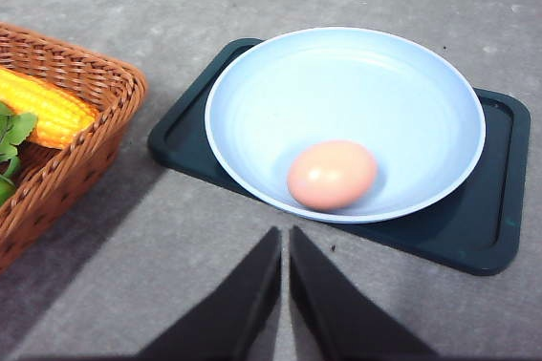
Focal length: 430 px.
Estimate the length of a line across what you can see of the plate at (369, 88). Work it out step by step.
Physical size ≈ 19.3 cm
Edges: (205, 125), (485, 125)
Apparent size = 485 - 205 = 280 px
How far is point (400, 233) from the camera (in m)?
0.271
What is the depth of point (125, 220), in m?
0.294
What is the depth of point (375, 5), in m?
0.467
